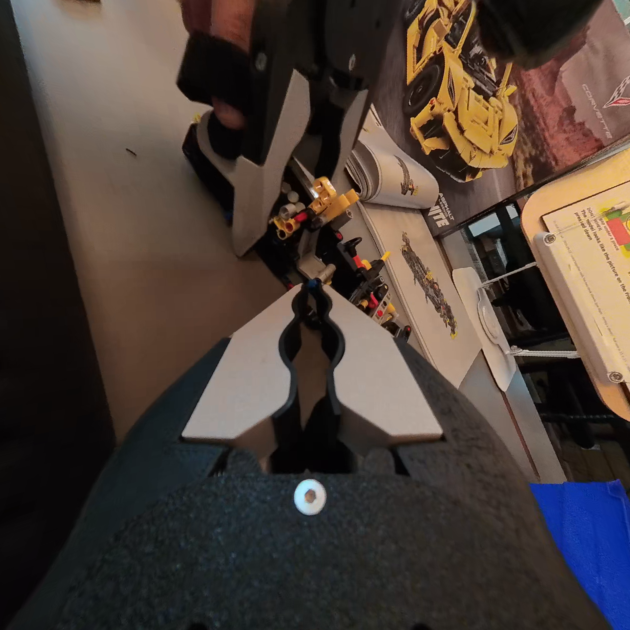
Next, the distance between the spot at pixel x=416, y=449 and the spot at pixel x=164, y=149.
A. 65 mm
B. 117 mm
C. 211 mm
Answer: C
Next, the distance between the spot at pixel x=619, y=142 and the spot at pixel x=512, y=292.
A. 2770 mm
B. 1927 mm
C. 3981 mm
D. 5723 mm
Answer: B
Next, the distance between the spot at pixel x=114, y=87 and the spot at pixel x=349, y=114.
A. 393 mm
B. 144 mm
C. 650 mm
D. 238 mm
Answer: B
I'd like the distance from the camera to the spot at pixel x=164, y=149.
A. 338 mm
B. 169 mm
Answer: B
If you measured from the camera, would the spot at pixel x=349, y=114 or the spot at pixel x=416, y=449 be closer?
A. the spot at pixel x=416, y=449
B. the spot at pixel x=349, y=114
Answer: A
